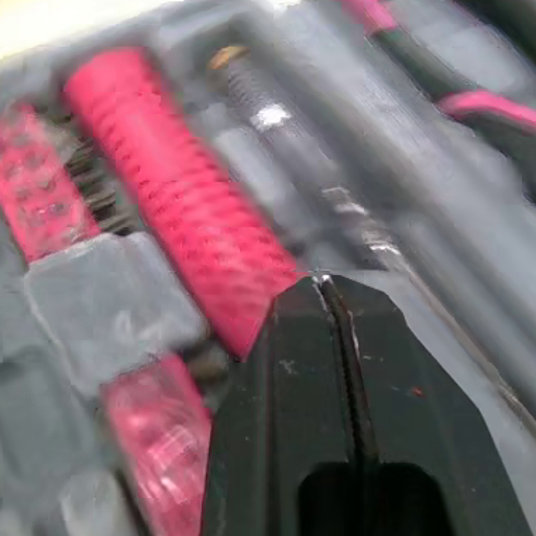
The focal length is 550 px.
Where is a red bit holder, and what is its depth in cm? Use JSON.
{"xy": [232, 260], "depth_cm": 11.5}
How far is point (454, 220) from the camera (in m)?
0.117
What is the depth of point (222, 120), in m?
0.144
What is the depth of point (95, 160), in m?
0.137
